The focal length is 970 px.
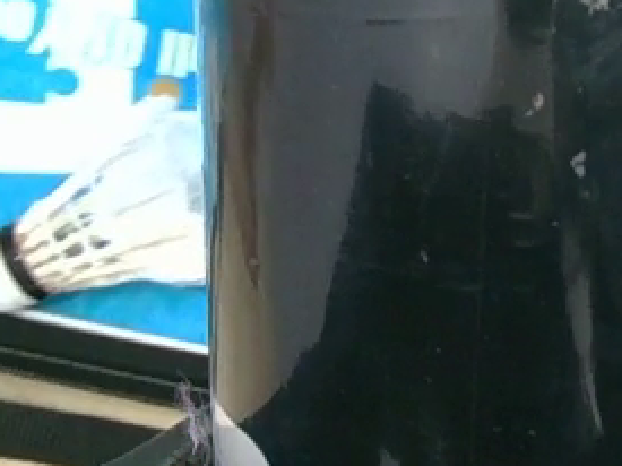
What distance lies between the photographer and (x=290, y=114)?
0.297 feet

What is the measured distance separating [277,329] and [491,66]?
34mm

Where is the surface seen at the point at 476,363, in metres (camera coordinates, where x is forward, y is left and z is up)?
(0.089, -0.015, -0.012)

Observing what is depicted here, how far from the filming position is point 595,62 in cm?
7.9

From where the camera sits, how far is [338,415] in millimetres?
96

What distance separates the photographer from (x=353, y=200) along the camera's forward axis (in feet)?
0.29

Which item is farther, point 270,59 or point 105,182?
point 105,182

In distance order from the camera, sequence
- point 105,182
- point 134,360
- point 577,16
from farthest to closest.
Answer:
point 134,360 → point 105,182 → point 577,16

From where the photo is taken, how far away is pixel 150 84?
0.38 metres

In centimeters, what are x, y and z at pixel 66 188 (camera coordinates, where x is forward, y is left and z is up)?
(33.1, 7.2, 1.4)

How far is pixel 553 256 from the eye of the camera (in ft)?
0.28

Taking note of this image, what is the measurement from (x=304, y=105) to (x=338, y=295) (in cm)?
1.8

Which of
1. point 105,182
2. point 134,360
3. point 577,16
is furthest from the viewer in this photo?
point 134,360

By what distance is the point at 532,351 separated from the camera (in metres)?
0.09

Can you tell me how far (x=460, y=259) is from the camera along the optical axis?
0.09 meters

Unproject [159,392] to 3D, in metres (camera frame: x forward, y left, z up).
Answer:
(0.346, 0.047, -0.053)

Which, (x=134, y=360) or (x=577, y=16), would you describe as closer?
(x=577, y=16)

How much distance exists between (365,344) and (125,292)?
26.8 centimetres

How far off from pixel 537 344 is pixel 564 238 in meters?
0.01

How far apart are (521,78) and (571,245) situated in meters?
0.02

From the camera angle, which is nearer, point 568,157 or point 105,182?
point 568,157

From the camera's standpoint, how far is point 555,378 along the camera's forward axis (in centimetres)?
8.8
